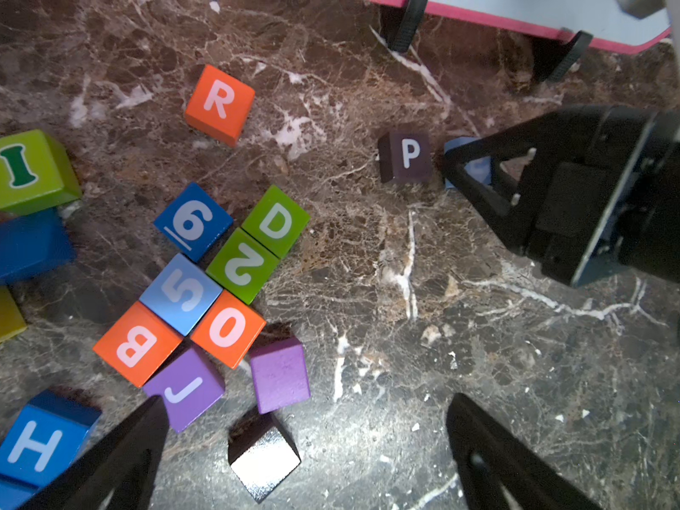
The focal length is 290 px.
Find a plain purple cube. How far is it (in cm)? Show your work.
Location: (280, 375)
Edge pixels: (253, 380), (307, 369)
Span in the image = √((307 - 253)² + (380 - 369)²) = 55 px
Actual span ≈ 3.1 cm
Distance from the camera = focal length · actual span / span in the image = 290 · 3.1 / 55 = 16.3 cm
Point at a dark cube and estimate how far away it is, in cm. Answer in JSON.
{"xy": [262, 457], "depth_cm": 15.6}
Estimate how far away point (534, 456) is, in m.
0.067
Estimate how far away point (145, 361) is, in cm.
14.4
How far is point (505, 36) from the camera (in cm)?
23.3
